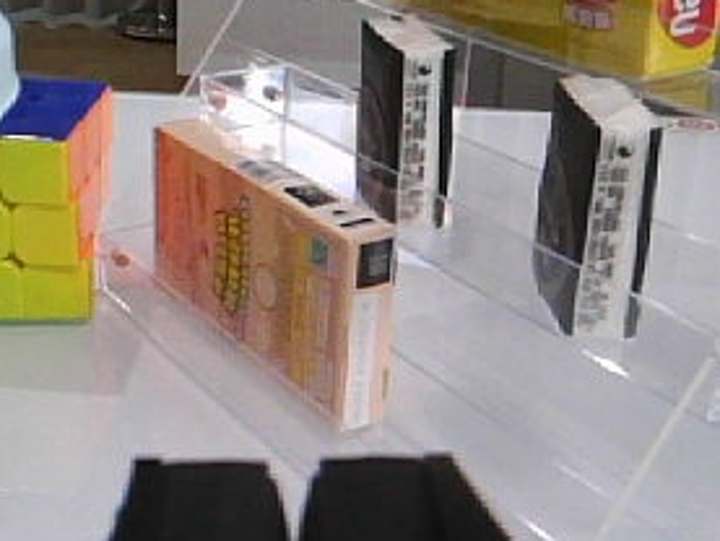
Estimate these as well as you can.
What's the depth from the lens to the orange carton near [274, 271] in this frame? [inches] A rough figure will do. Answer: It's about 20 inches away.
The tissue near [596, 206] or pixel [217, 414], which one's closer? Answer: The tissue near [596, 206] is in front.
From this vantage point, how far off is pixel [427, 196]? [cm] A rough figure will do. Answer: About 50 centimetres.
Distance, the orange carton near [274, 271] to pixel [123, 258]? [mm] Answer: roughly 138 millimetres
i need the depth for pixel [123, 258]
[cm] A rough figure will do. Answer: It's about 63 centimetres away.
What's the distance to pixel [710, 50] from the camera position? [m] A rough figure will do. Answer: Close to 0.47 metres.
